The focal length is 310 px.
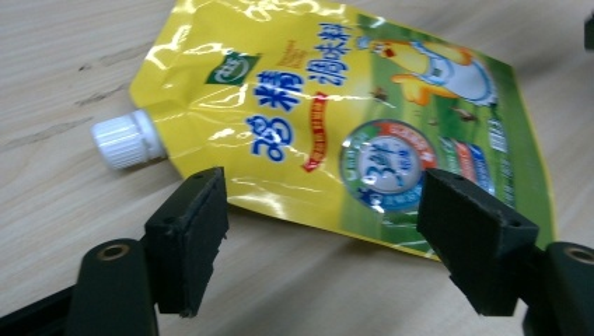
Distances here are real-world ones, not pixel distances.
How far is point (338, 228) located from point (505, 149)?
0.091 meters

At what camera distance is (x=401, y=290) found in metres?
0.128

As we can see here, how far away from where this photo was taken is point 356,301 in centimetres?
12.4

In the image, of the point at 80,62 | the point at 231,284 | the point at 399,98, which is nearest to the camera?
the point at 231,284

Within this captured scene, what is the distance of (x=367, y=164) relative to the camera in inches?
5.23

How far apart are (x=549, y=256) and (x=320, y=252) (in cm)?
8.5

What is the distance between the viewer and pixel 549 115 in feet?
0.621

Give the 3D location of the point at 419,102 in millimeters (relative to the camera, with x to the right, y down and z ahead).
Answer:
(59, -32, 146)

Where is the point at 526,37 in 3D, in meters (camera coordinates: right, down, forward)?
(0.173, -0.099, 0.228)

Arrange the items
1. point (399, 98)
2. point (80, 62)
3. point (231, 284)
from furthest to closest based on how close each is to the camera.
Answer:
1. point (80, 62)
2. point (399, 98)
3. point (231, 284)

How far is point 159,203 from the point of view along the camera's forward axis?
13.6 cm

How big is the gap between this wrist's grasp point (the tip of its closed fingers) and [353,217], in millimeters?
22

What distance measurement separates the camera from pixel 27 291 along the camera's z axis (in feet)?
0.373

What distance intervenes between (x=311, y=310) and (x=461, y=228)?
0.228 feet

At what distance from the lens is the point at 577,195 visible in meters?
0.161

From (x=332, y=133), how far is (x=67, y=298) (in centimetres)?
10.7

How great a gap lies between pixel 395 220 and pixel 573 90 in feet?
0.593

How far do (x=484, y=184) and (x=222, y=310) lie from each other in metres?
0.121

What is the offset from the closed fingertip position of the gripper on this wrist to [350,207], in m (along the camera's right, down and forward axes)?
(0.013, 0.009, 0.013)

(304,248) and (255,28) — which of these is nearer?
(304,248)

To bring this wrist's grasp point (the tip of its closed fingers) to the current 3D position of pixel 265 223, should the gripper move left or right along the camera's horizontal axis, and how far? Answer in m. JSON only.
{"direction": "left", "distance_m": 0.024}

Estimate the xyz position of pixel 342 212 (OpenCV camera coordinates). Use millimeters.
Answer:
(19, 18, 126)

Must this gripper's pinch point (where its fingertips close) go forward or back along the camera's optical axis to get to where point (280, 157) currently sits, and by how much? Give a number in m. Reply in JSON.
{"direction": "forward", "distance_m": 0.020}

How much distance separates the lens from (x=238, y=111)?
0.139 metres

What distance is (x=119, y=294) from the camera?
2.04 inches

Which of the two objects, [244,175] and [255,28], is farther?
[255,28]

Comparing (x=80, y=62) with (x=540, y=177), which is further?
(x=80, y=62)
